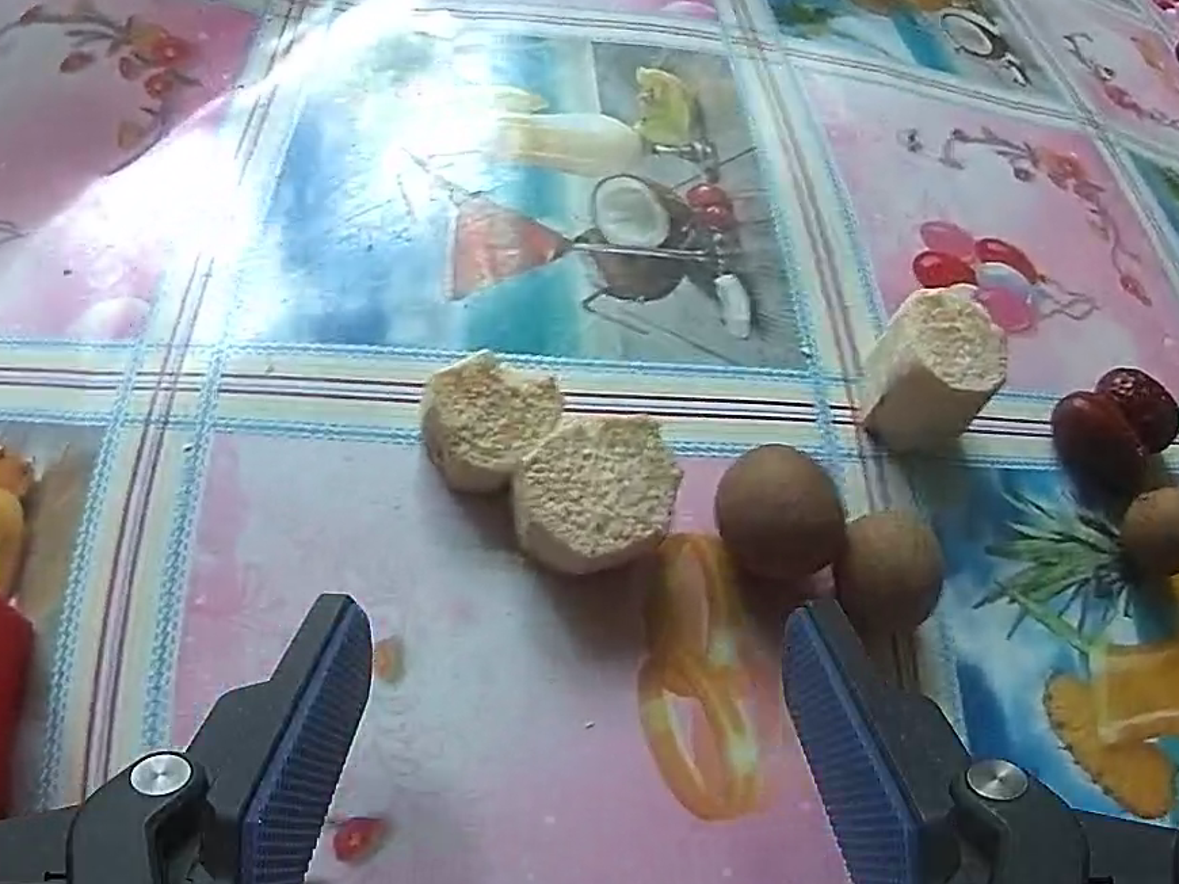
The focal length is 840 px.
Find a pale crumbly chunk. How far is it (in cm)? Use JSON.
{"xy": [934, 372], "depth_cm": 15.6}
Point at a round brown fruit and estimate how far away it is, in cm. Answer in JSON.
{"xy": [783, 525], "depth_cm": 14.2}
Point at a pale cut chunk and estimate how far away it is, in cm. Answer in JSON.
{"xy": [595, 488], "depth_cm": 14.3}
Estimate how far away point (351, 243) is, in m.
0.19
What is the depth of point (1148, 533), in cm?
15.9
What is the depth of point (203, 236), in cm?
18.3
